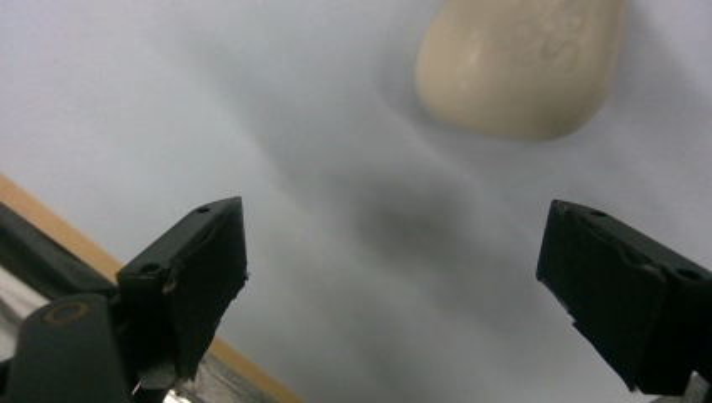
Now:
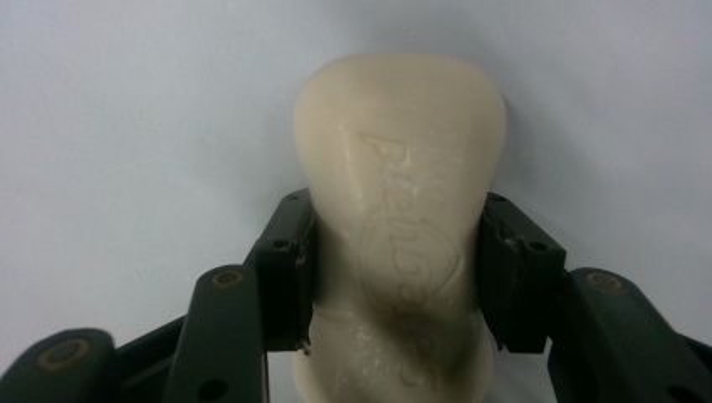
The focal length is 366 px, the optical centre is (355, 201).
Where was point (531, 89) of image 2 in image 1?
out of view
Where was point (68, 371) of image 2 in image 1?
on the gripper
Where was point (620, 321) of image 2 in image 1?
on the gripper
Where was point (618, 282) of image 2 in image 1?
on the gripper
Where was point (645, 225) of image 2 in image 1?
out of view
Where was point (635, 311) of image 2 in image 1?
on the gripper
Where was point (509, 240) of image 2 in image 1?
on the gripper
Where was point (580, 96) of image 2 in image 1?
out of view
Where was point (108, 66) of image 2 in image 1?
out of view
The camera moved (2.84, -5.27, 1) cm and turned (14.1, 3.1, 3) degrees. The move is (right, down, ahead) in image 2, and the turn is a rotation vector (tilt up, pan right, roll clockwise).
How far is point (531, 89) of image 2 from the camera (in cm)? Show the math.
Same point in image 1: out of view, so can't triangulate
Depth ≈ 10.9 cm
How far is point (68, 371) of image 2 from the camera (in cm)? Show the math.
Same point in image 1: it moves with the camera, so can't triangulate
Depth ≈ 4.7 cm
